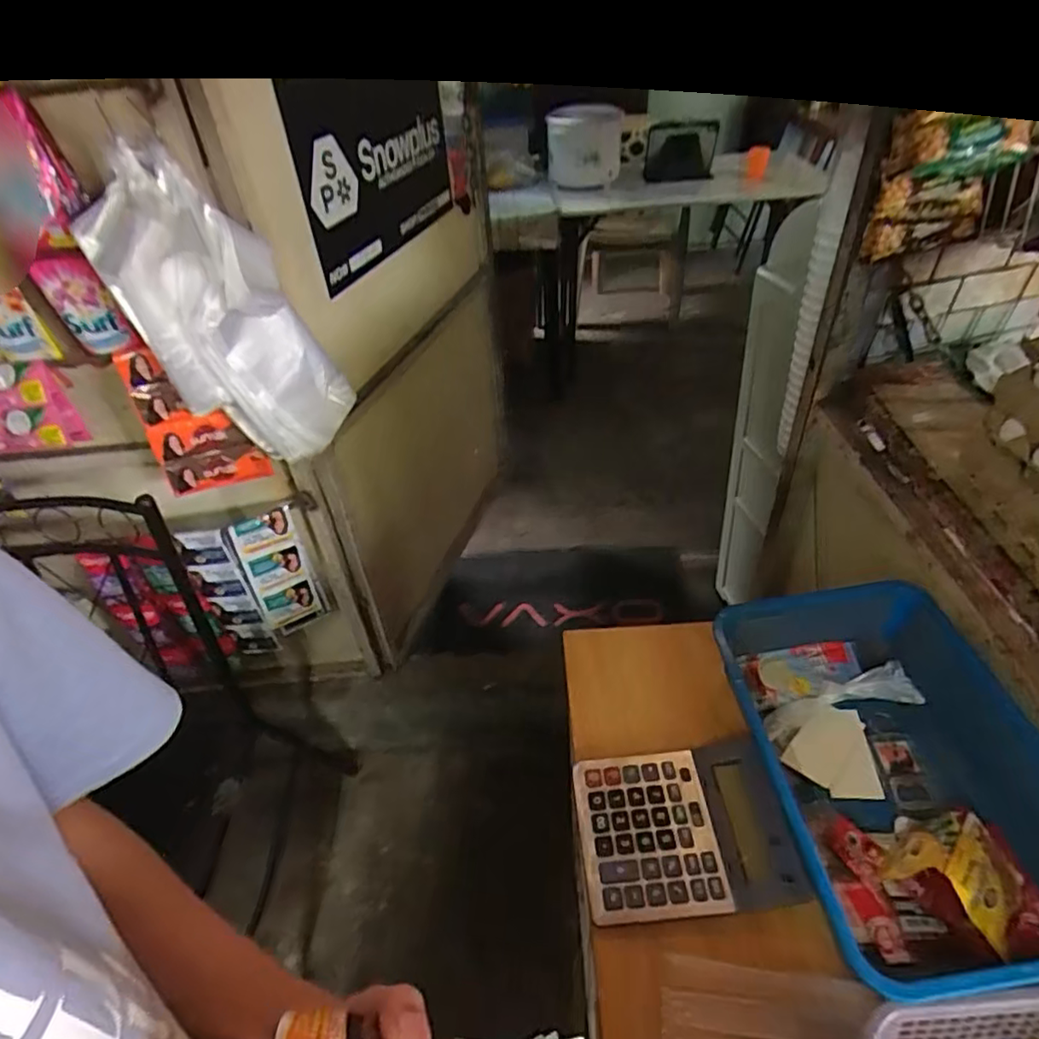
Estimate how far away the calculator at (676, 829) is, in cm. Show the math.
Edges: (581, 856), (786, 821)
True span ≈ 19.7 cm
Span in pixels = √((786 − 581)² + (856 − 821)²) = 208 px
Focal length ≈ 610 px
Distance = focal length × true span / span in pixels = 610 × 19.7 / 208 = 57.8 cm
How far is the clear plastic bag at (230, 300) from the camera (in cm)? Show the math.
Edges: (111, 145), (320, 453)
True span ≈ 44.4 cm
Span in pixels = √((320 − 111)² + (453 − 145)²) = 372 px
Distance = focal length × true span / span in pixels = 610 × 44.4 / 372 = 72.8 cm
